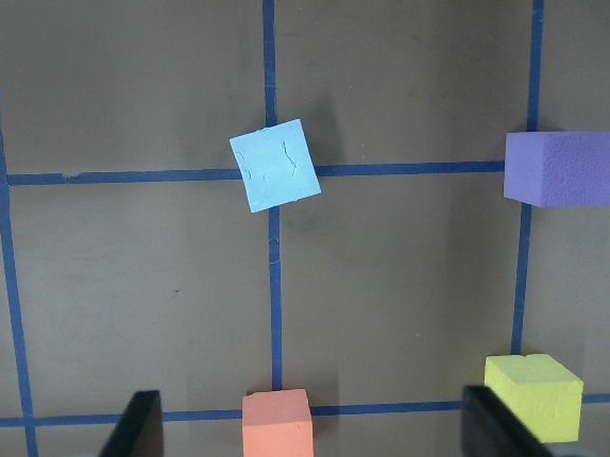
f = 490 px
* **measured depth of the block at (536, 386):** 42.7 cm
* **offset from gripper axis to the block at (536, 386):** right by 21.6 cm and down by 11.5 cm
